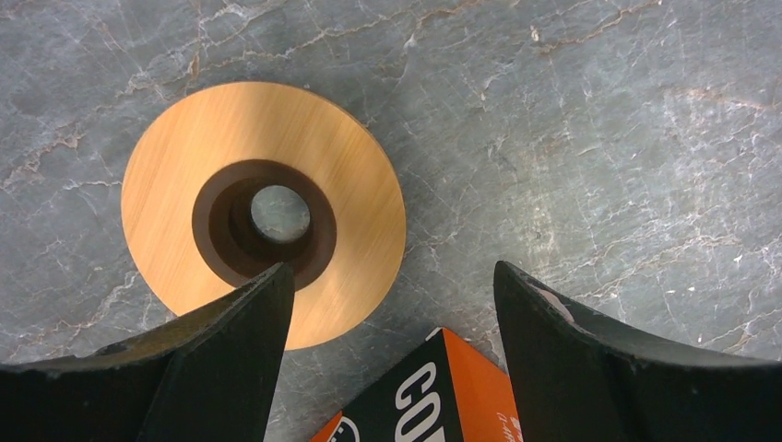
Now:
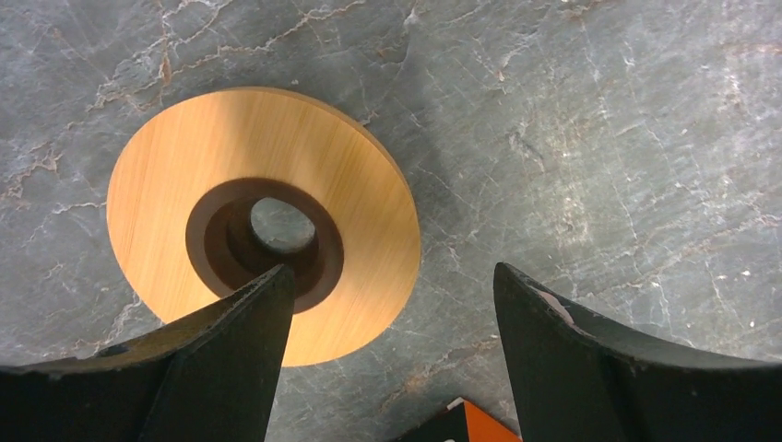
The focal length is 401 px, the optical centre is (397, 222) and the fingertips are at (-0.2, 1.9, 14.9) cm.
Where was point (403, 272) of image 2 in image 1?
[386, 263]
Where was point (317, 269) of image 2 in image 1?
[310, 251]
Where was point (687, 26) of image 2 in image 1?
[632, 69]
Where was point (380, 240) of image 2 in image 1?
[369, 228]
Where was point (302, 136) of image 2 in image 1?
[310, 127]
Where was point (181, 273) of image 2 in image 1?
[180, 250]
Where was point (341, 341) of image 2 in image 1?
[324, 327]
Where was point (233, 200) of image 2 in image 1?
[241, 179]
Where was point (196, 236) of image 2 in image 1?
[203, 211]
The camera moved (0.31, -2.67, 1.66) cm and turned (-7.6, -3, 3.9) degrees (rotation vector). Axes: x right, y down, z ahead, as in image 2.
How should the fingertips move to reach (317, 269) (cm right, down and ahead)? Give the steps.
Same point in image 1: (310, 251)
Lens distortion: small
With the camera's turn undone = (310, 251) rotated by (7.6, 3, -3.9) degrees = (332, 203)
Disparity in y = 203 − 269 = -66 px
Pixels from centre = 203 − 222 = -19 px
Depth = (focal length × move down − pixels from centre × move ahead) / disparity = (401 × (-2.67) − (-19) × 1.66) / (-66) = (-1070.67 − (-31.54)) / (-66) = -1039.13 / (-66) = 15.7 cm
Right of the camera = (x − centre x) × depth / focal length = (317 − 397) × 15.7 / 401 = -3.1 cm
Down from the camera = (y − centre y) × depth / focal length = (269 − 222) × 15.7 / 401 = 1.8 cm
From the fingertips = (right, down, depth) − fingertips = (-3.1, 1.8, 15.7) − (-0.2, 1.9, 14.9) = (-2.9, -0.1, 0.8) cm
Would closing now pinch that exact spot? maybe
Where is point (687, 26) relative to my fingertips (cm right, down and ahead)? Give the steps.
Same point in image 1: (632, 69)
Lens distortion: small
With the camera's turn undone = (632, 69) rotated by (7.6, 3, -3.9) degrees = (664, -21)
Disparity in y = -21 − 26 = -47 px
Pixels from centre = -21 − 222 = -243 px
Depth = (focal length × move down − pixels from centre × move ahead) / disparity = (401 × (-2.67) − (-243) × 1.66) / (-47) = (-1070.67 − (-403.38)) / (-47) = -667.29 / (-47) = 14.2 cm
Right of the camera ≈ 10.4 cm
Down from the camera ≈ -7.1 cm
From the fingertips = (right, down, depth) − fingertips = (10.4, -7.1, 14.2) − (-0.2, 1.9, 14.9) = (10.6, -9.0, -0.7) cm
Would closing now pinch that exact spot? no
